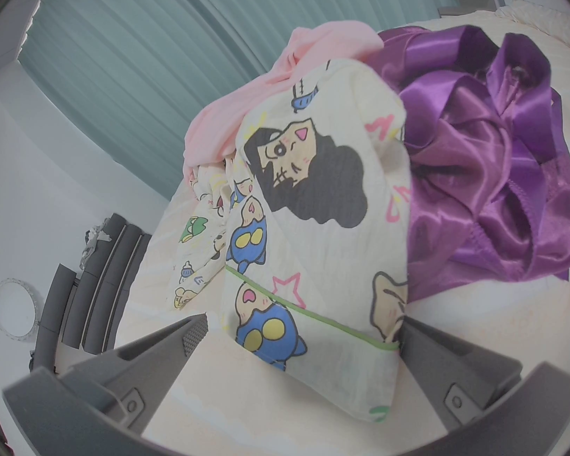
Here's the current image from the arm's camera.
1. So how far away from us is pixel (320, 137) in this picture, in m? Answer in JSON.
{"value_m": 0.067}
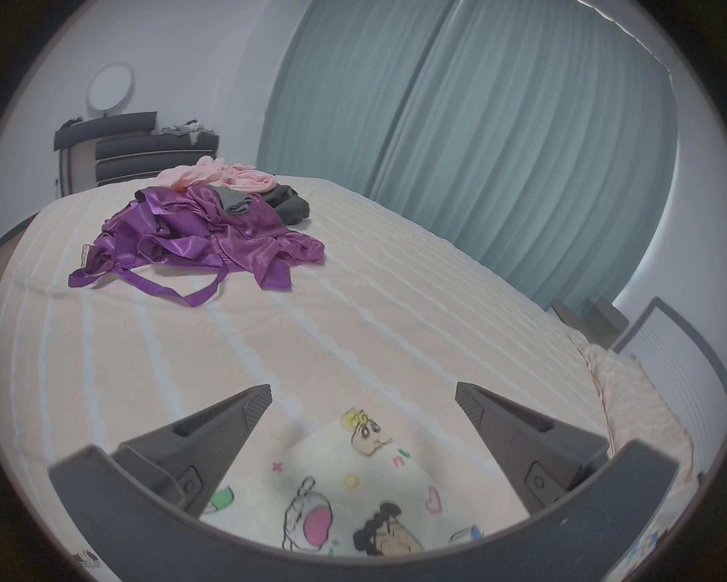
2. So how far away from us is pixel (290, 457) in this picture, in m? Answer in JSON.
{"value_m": 0.111}
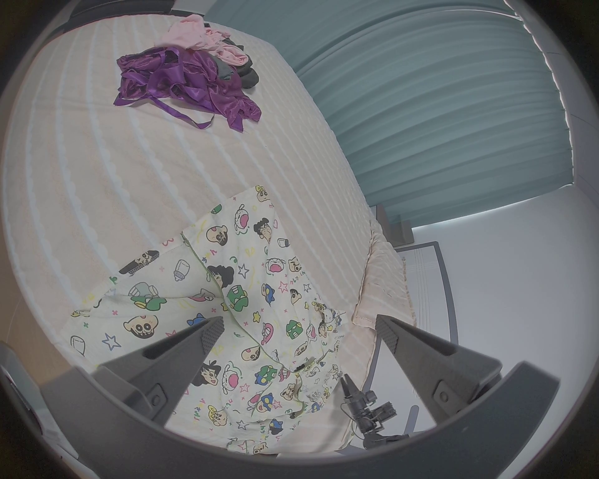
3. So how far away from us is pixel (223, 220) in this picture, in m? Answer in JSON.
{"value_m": 0.296}
